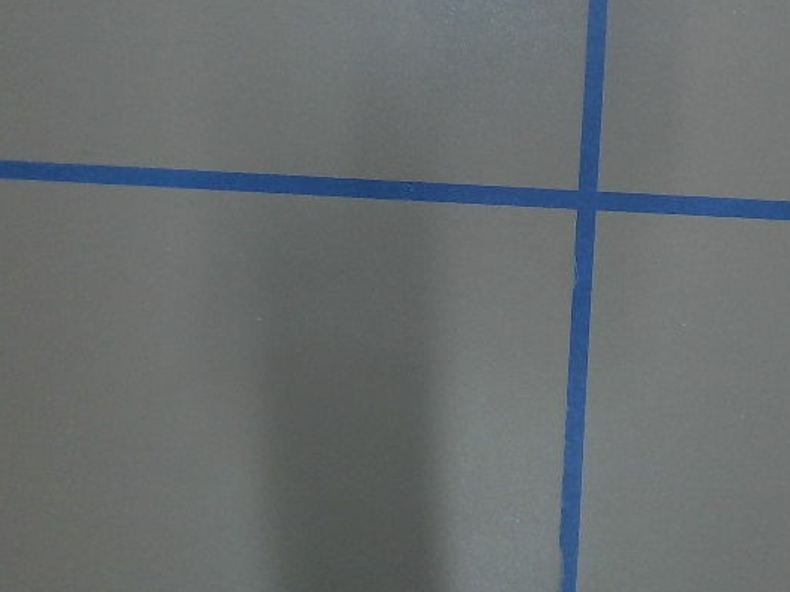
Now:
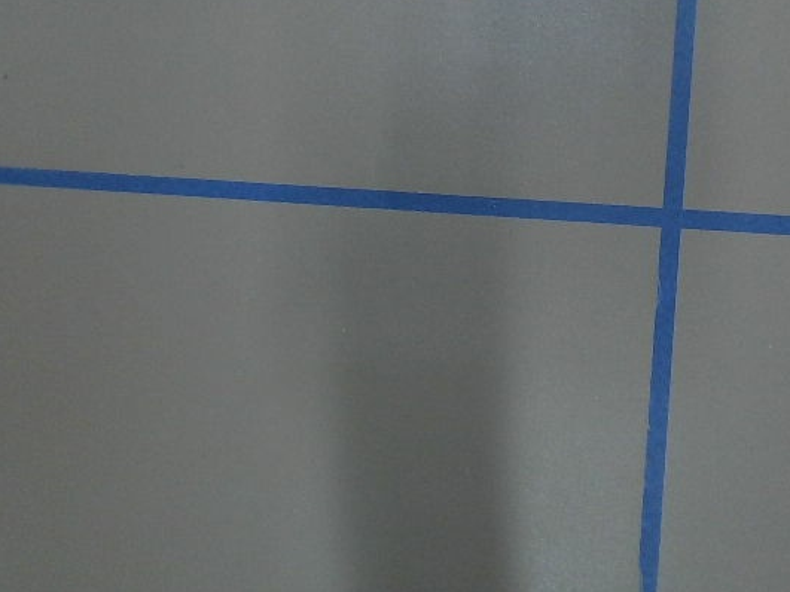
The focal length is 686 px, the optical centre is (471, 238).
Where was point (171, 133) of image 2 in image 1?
[75, 118]
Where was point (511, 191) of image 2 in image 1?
[428, 175]
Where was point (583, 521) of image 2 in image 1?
[505, 504]
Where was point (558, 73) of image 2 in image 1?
[474, 57]
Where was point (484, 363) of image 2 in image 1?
[403, 349]
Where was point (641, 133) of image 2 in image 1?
[557, 116]
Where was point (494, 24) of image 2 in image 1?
[409, 7]
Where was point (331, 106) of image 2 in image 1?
[242, 90]
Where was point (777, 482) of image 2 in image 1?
[692, 458]
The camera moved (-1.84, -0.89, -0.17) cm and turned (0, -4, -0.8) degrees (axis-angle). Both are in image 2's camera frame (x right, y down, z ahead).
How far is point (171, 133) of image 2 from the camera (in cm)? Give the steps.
In image 1: (75, 118)
Lens distortion: small
With the camera's turn undone = (75, 118) rotated by (0, 4, 0.8) degrees = (138, 117)
Parallax in x = 138 - 171 = -33 px
Pixels from centre = 138 - 471 = -333 px
Depth = (focal length * move right - pixels from centre * move ahead) / parallax = (686 * (-1.84) - (-333) * (-0.17)) / (-33) = (-1262.24 - 56.61) / (-33) = -1318.85 / (-33) = 40.0 cm
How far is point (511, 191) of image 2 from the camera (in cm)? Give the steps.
In image 1: (428, 175)
Lens distortion: small
With the camera's turn undone = (428, 175) rotated by (0, 4, 0.8) degrees = (477, 175)
Parallax in x = 477 - 511 = -34 px
Pixels from centre = 477 - 471 = 6 px
Depth = (focal length * move right - pixels from centre * move ahead) / parallax = (686 * (-1.84) - 6 * (-0.17)) / (-34) = (-1262.24 - (-1.02)) / (-34) = -1261.22 / (-34) = 37.1 cm
